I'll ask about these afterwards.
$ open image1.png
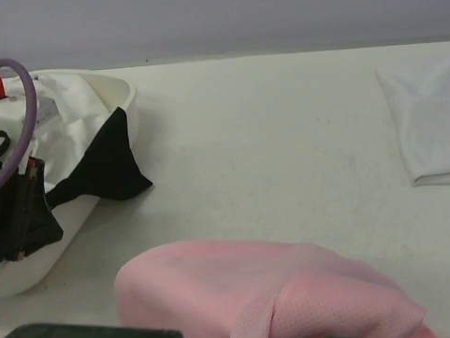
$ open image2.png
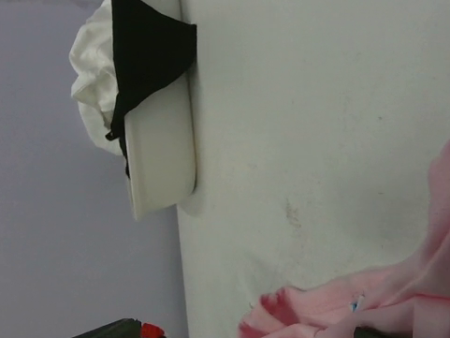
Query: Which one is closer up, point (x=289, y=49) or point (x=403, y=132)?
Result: Point (x=403, y=132).
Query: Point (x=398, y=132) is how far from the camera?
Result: 4.5 inches.
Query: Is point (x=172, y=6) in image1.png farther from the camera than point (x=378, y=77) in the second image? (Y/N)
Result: Y.
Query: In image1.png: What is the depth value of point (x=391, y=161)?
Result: 16.7 inches.
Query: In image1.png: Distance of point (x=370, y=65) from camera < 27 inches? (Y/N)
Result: Y.
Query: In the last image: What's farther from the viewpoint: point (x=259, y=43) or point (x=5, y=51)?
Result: Point (x=5, y=51).
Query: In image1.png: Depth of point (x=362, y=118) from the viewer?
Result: 18.0 inches.
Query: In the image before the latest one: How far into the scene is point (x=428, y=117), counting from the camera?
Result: 17.0 inches.
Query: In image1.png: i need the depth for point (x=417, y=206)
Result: 15.6 inches.
